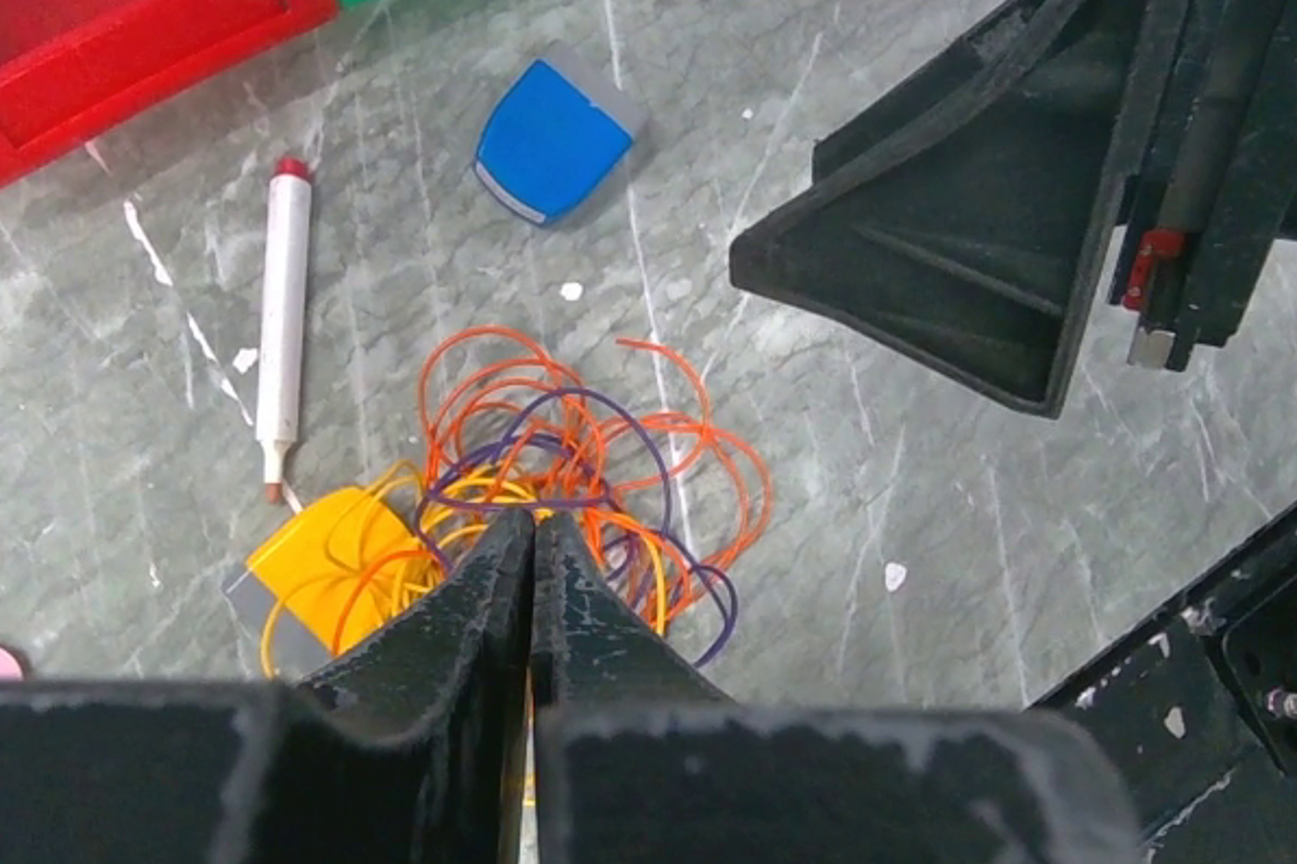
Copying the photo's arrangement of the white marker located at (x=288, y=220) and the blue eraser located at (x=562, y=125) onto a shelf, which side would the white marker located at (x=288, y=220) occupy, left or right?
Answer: left
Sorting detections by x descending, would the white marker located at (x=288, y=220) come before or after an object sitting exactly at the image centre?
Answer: after
